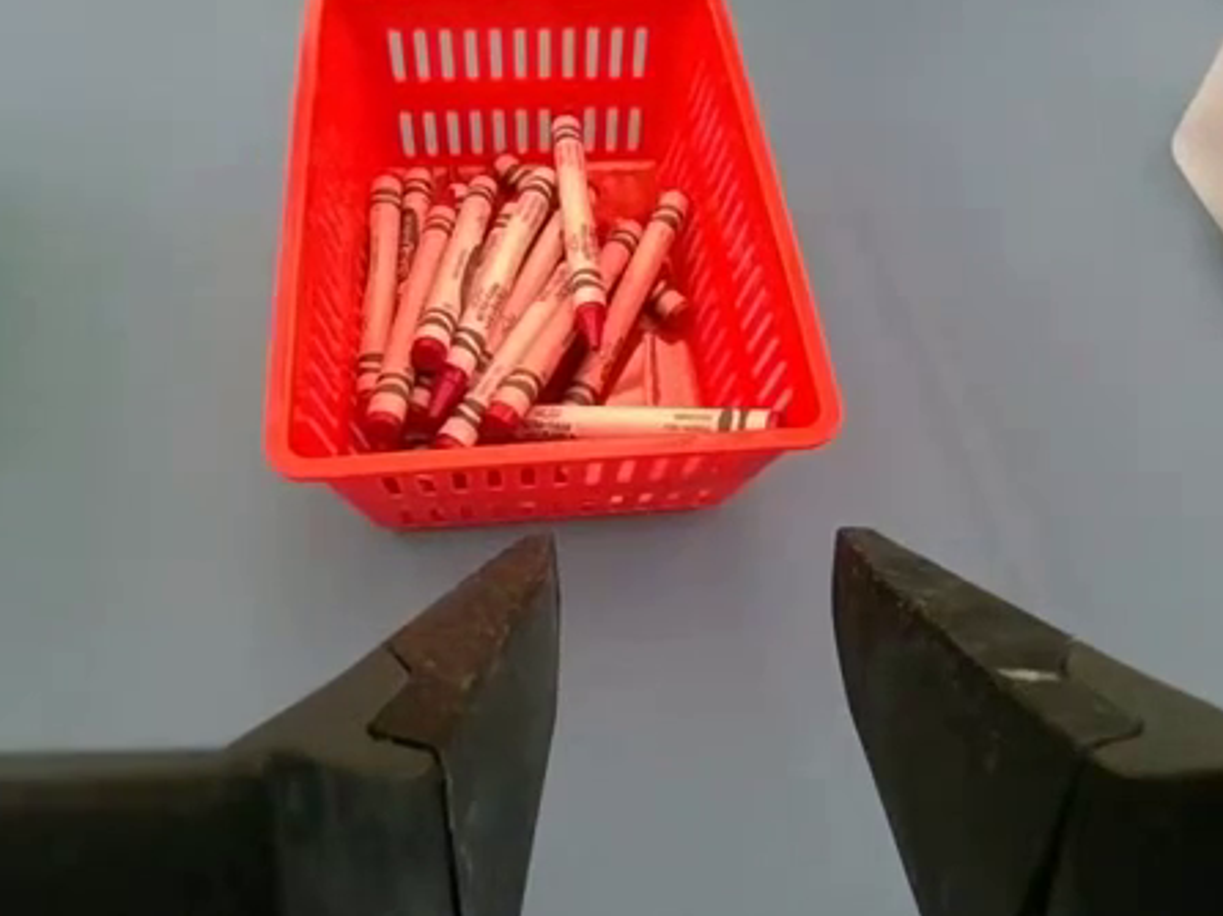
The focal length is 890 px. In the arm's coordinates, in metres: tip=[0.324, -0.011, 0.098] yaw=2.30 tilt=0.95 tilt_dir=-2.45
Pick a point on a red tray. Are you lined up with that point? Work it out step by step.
Red tray: at (555, 111)
Going straight down, the gripper lands at: (632, 783)
Gap right in the picture ≈ -0.024 m
Gap up in the picture ≈ 0.185 m
Picture right, in the arm's axes = (cos(yaw), sin(yaw)) = (cos(2.30), sin(2.30)) = (-0.666, 0.746)
Picture up, in the arm's axes = (-sin(yaw), cos(yaw)) = (-0.746, -0.666)
Move = gap right · picture right + gap up · picture up = -0.024 · (-0.666, 0.746) + 0.185 · (-0.746, -0.666) = (-0.122, -0.141) m
New position = tip + move = (0.324, -0.011) + (-0.122, -0.141) = (0.202, -0.152) m
Length of the move = √((-0.122)² + (-0.141)²) = 0.186 m
Lined up (within 0.02 m)? 0.186 ≥ 0.02, so no
